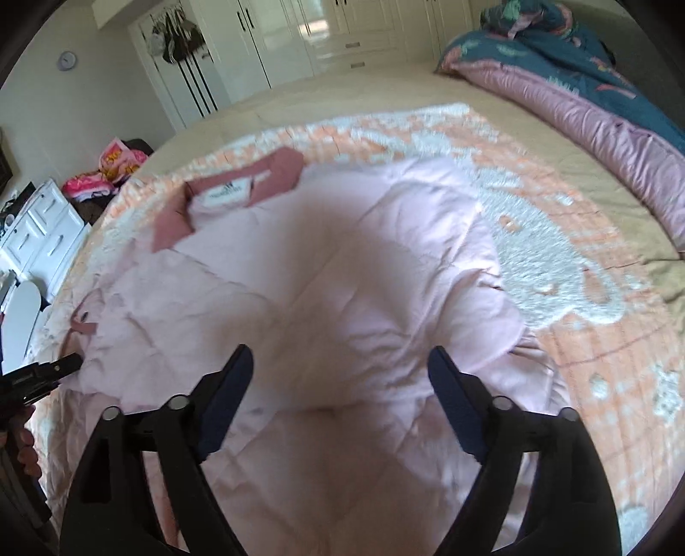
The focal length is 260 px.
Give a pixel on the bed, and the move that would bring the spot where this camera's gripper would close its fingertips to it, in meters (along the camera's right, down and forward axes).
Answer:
(385, 81), offset (0.162, -0.765, 0.616)

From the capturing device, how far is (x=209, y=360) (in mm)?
150

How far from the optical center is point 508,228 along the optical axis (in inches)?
8.57

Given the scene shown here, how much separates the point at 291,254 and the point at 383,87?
0.801 metres

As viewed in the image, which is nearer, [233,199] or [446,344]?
[446,344]

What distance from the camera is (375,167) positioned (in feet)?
0.725

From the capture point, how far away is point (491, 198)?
0.818 ft

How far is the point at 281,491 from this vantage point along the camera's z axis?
0.367 feet

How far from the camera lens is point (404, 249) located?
6.43 inches

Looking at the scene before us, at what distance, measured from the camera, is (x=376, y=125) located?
0.422m

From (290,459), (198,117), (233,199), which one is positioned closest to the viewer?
(290,459)

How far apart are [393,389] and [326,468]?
0.060 m

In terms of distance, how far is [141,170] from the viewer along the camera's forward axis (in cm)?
80.0

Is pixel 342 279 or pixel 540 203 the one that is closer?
pixel 342 279

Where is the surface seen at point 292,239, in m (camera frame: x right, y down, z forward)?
(-0.036, -0.031, 0.191)

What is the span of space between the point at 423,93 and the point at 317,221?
0.660 metres

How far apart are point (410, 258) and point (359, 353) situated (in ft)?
0.219

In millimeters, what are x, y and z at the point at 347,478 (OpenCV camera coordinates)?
(4, 107, 113)
